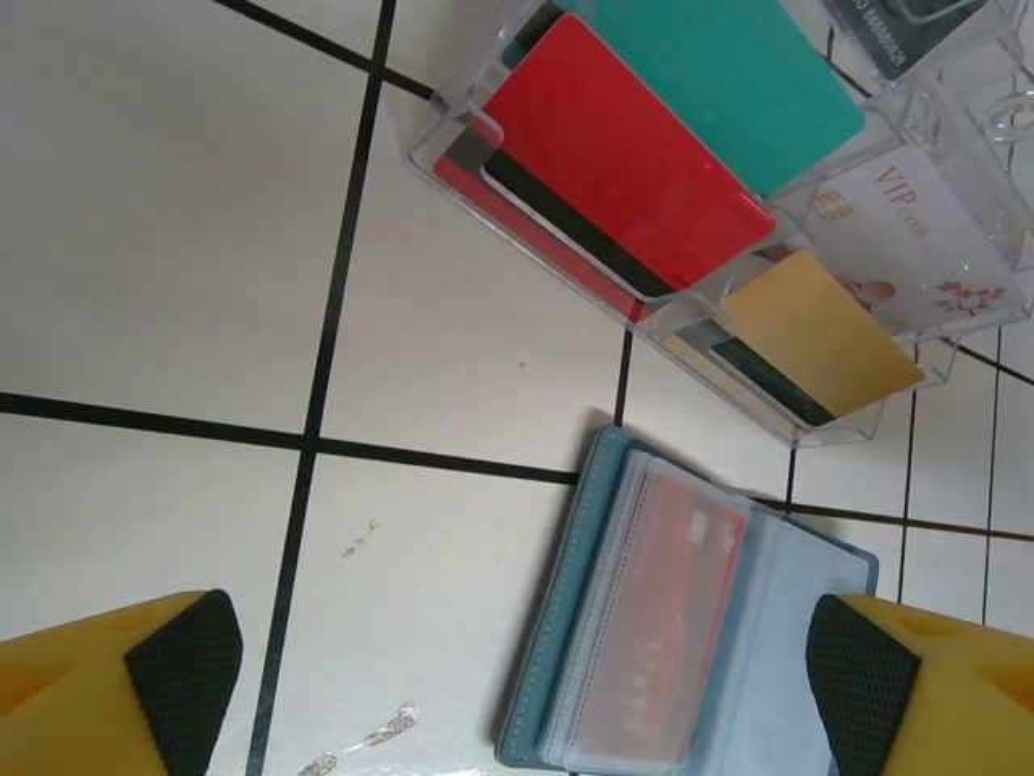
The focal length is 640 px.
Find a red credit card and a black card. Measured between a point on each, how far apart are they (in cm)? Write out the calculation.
Red credit card: pixel (584, 125), depth ≈ 16.0 cm
Black card: pixel (892, 39), depth ≈ 17.0 cm
Offset across the image ≈ 8.9 cm
Depth offset = 17.0 - 16.0 = 1.0 cm
Total distance = √(offset across the image² + depth offset²) = √(8.9² + 1.0²) = 9.0 cm
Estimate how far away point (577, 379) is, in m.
0.204
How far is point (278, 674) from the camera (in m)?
0.153
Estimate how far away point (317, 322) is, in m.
0.159
